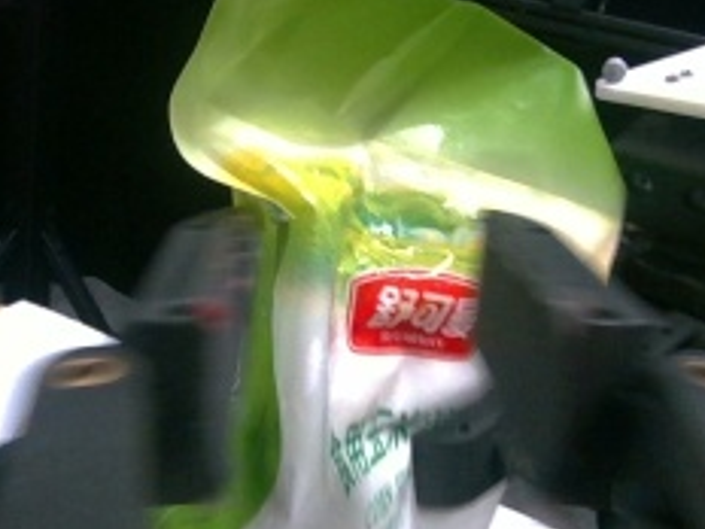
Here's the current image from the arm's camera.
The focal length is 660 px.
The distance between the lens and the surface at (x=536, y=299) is 8.4 centimetres.
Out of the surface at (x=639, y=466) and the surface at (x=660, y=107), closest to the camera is the surface at (x=639, y=466).
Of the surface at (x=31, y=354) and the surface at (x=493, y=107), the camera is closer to the surface at (x=493, y=107).
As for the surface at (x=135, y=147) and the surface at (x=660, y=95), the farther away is the surface at (x=135, y=147).
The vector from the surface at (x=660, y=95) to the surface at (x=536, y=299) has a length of 14.6 centimetres.
